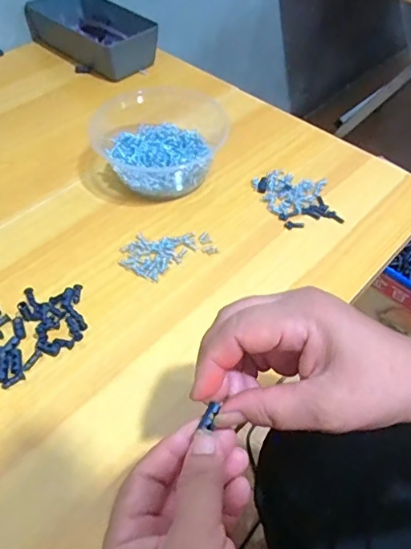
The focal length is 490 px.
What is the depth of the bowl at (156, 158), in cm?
52.8
